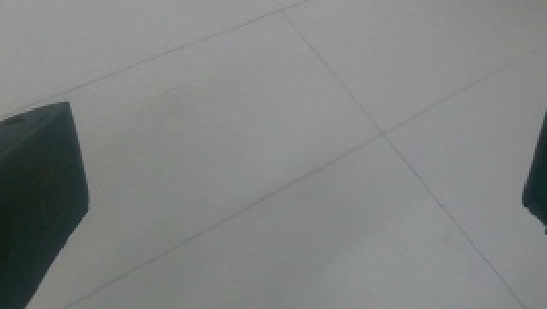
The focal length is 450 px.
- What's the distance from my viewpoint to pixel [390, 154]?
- 21.2 cm.
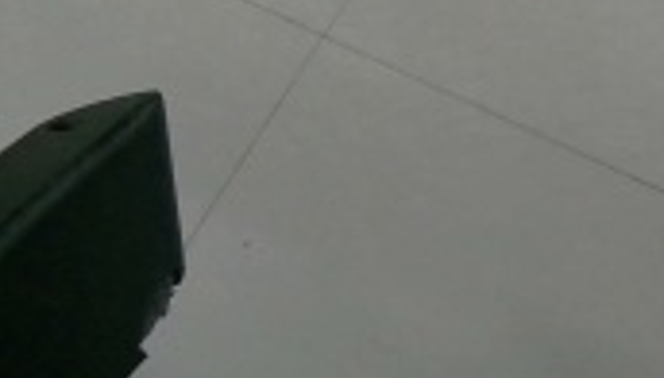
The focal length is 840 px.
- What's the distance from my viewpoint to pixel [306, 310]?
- 17.7 cm.
